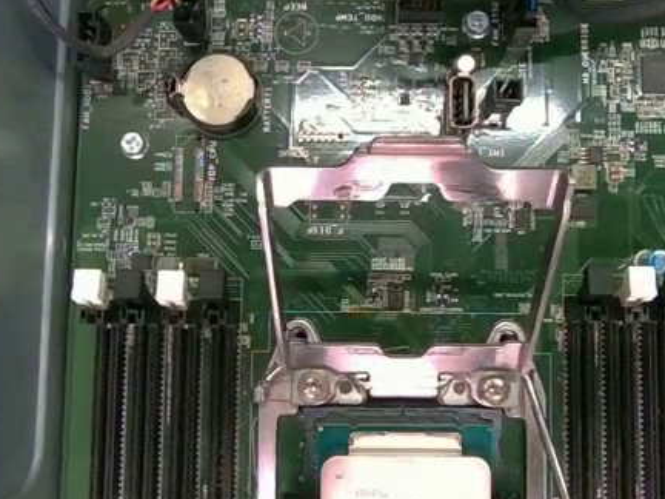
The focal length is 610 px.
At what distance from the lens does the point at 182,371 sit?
0.16m

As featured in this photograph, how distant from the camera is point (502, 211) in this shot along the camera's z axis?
0.538 ft

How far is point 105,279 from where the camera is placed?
154mm

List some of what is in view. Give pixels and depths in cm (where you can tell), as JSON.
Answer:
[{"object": "cpu cover", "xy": [411, 168], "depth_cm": 11.5}, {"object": "thin wire locking lever", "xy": [553, 459]}]

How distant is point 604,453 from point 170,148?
142mm

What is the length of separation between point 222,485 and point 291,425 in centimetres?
2.4

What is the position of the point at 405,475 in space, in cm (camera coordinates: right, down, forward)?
(1.8, 5.6, 14.9)

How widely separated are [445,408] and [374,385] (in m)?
0.02

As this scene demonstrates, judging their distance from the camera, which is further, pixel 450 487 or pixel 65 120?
pixel 65 120

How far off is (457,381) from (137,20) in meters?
0.12

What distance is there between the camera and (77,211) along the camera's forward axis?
17.2 centimetres

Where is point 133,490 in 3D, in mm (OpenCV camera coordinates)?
(-52, 63, 160)

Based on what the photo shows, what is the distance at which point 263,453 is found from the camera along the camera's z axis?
15.9cm

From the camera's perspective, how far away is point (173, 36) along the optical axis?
17.5 centimetres

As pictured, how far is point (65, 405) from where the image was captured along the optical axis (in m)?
0.16

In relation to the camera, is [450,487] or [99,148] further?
[99,148]

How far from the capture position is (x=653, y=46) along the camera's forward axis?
0.17 meters
